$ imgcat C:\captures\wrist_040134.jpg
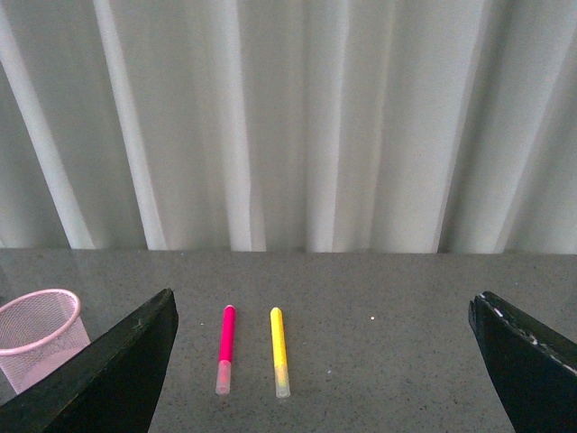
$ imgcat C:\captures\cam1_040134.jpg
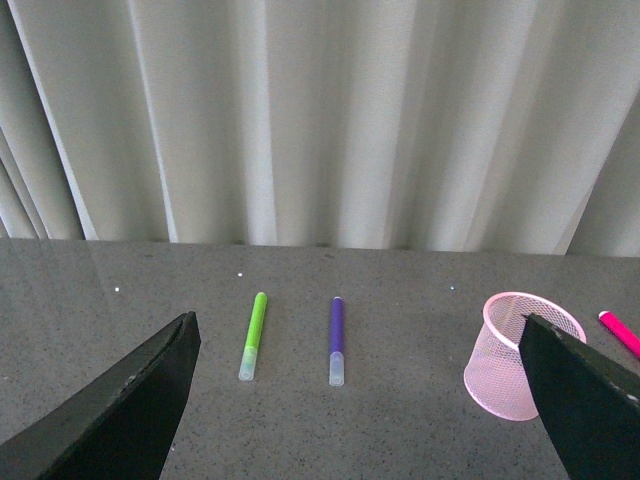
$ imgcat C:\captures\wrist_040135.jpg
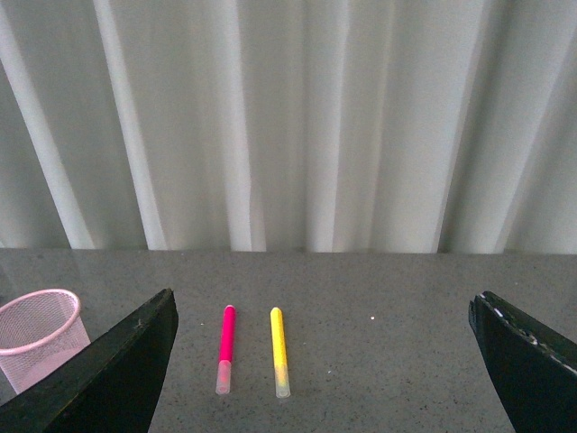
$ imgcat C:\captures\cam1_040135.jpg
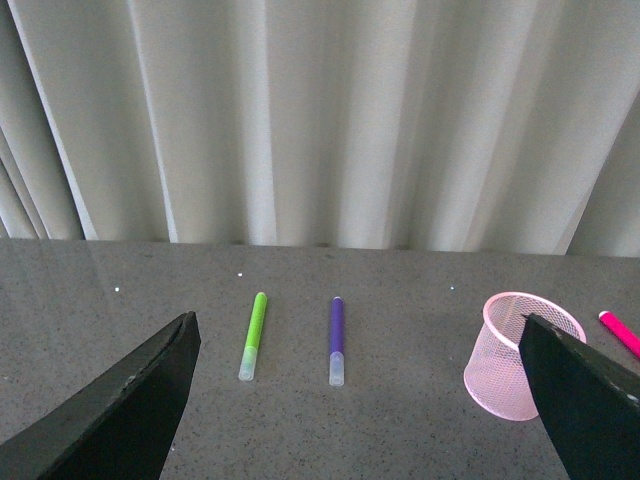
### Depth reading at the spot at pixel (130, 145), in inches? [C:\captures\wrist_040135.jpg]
21.9 inches.

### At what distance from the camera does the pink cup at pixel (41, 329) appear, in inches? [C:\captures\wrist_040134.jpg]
15.1 inches.

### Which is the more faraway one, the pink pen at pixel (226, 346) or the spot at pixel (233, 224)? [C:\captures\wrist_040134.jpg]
The spot at pixel (233, 224).

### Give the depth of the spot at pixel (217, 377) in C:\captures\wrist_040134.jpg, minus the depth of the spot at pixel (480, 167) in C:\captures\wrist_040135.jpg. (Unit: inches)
-7.1 inches.

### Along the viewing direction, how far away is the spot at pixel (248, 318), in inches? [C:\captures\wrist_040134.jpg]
19.9 inches.

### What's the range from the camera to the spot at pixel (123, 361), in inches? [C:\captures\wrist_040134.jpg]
2.9 inches.

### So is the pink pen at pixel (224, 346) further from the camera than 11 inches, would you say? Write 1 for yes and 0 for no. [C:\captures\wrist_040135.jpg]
1

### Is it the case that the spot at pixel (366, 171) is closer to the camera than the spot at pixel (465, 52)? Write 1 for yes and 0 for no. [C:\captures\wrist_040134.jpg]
0

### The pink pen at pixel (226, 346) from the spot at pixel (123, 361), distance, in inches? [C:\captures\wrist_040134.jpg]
15.7 inches.

